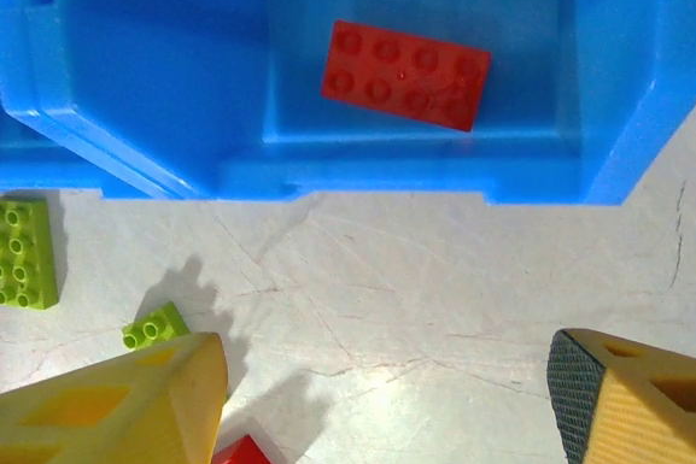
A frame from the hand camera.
How far to the left or right of where the gripper is pointing is the lime-green brick at pixel (28, 276)?
left by 19.9cm
Exercise: find the lateral displacement from the fingertips to the blue bin at pixel (167, 19).
left by 6.9cm
How deep is the lime-green brick at pixel (28, 276) relative to the fingertips, in the gripper's pointing direction?
approximately 14.2cm
Measured only along the gripper's pointing direction, how far away from the fingertips is the blue bin at pixel (167, 19)?
approximately 8.7cm
Along the hand's up/down axis, how far is the blue bin at pixel (167, 19) from the gripper's pointing line?
up by 5.2cm
